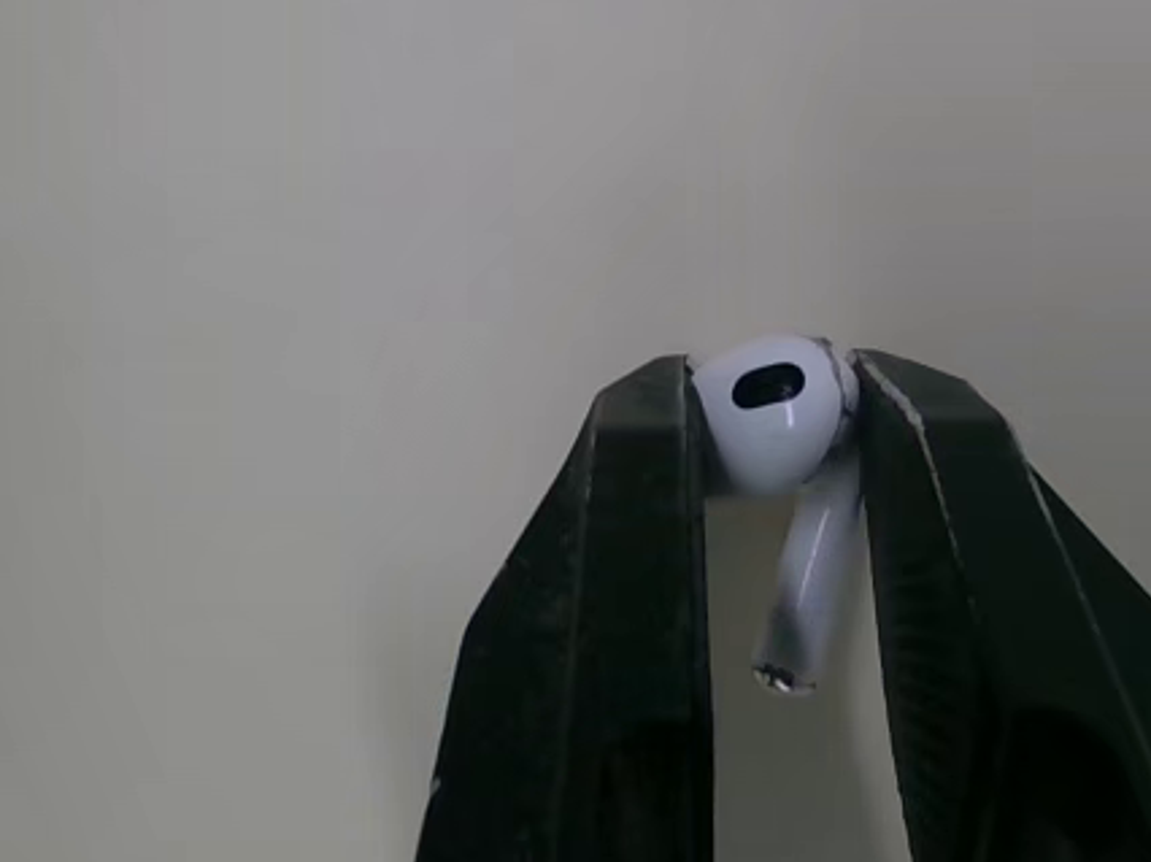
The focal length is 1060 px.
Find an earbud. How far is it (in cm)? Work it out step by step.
Position in the image: (779, 398)
Edge pixels: (754, 341), (812, 472)
Apparent size = √((812 − 754)² + (472 − 341)²) = 143 px
Actual size ≈ 1.3 cm
Distance = focal length × actual size / apparent size = 1060 × 1.3 / 143 = 9.6 cm
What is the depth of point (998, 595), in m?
0.066
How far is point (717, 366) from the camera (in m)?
0.094
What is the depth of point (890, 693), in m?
0.079
